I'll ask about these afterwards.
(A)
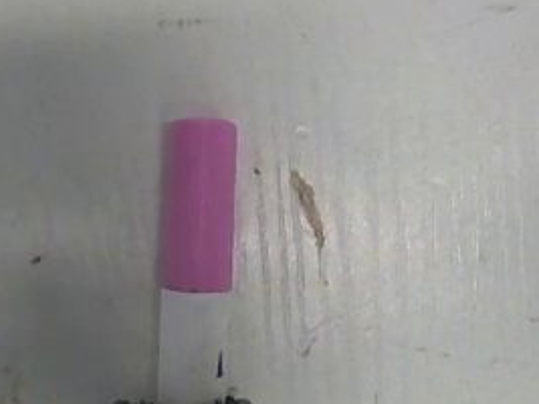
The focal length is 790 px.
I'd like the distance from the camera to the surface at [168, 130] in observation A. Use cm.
14.8cm

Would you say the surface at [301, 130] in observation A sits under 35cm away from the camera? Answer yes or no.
Yes

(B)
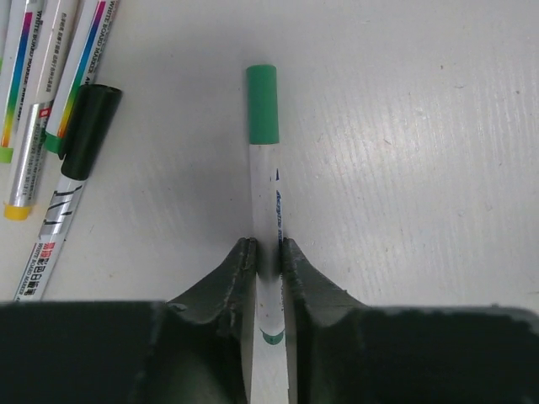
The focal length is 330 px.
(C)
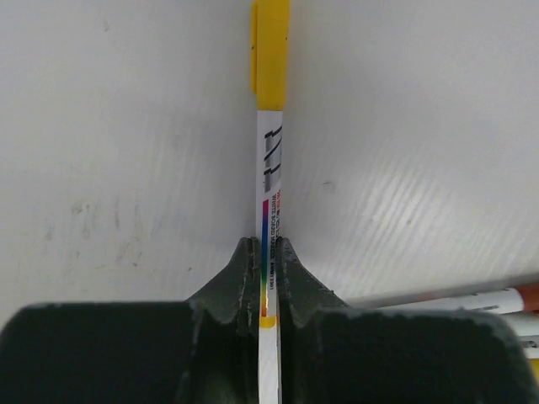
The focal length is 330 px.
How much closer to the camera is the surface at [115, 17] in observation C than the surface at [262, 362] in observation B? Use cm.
3.9cm

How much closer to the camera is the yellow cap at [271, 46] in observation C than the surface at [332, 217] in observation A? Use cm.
4.0cm

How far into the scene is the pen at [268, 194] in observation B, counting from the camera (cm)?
14.0cm

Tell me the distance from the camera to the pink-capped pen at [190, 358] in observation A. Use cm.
13.9cm

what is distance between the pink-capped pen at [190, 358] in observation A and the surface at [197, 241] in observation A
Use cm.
2.1cm

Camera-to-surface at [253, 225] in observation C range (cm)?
14.8cm

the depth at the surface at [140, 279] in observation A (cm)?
14.7cm

